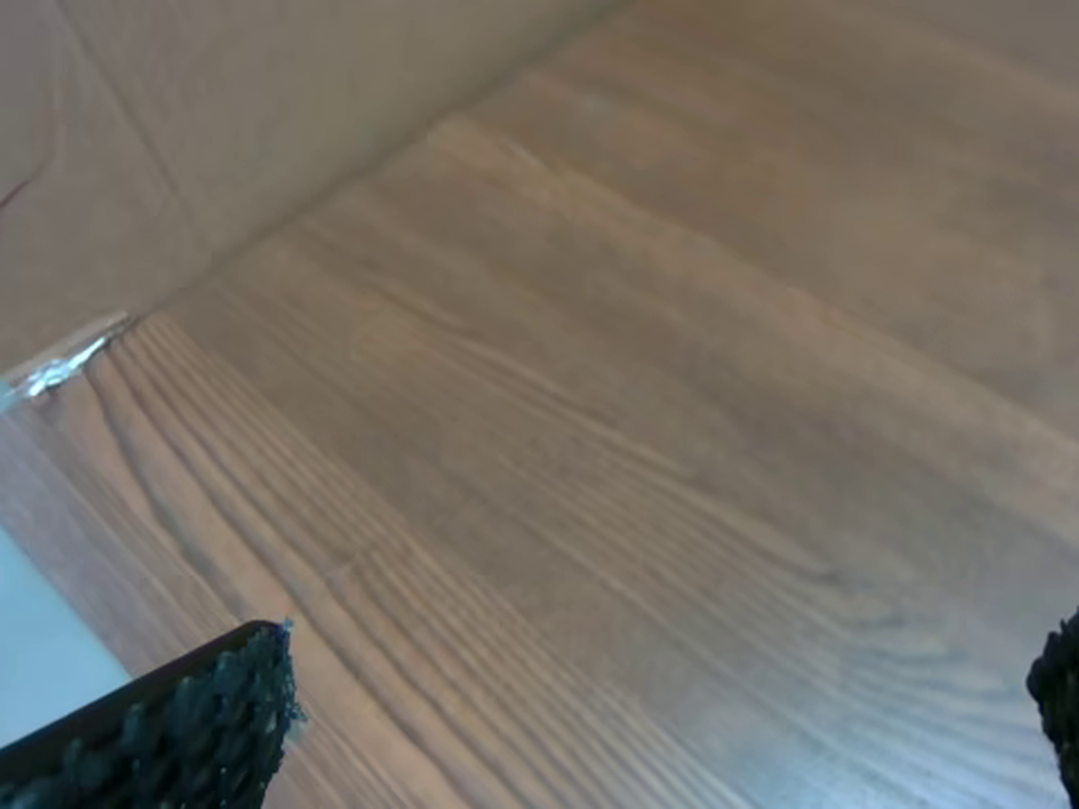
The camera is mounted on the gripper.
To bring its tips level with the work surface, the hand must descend 28 cm.
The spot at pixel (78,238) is 7 cm above the work surface.
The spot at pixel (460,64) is 3 cm above the work surface.
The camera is 37 cm above the work surface.
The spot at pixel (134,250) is 4 cm above the work surface.
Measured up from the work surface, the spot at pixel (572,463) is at 0 cm.
